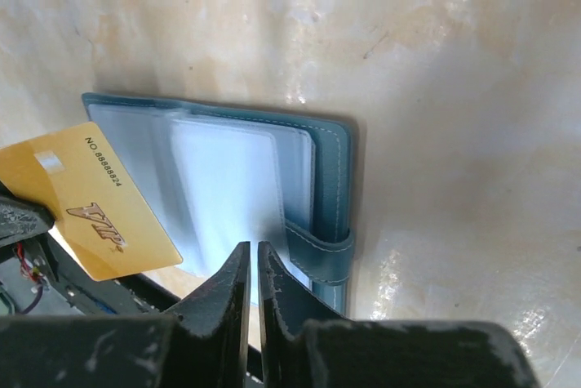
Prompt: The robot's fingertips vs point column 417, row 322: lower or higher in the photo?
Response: Higher.

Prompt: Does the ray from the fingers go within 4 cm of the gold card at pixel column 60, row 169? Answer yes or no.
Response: No.

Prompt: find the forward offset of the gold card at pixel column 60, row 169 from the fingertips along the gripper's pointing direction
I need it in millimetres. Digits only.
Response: 24

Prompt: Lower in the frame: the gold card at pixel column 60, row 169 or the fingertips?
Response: The fingertips.

